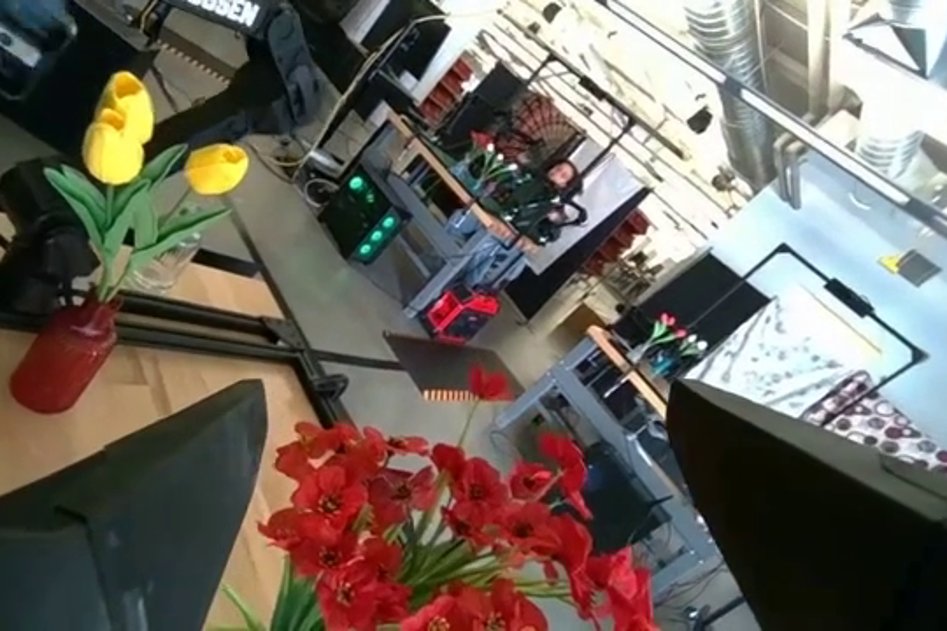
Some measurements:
**If I'm looking through this camera, how far away is the red vase at x=62, y=358?
a: 126.0 cm
b: 49.4 cm
c: 78.9 cm**
b

**how wide would u say the red vase at x=62, y=358 is
a: 5.8 cm
b: 11.3 cm**
a

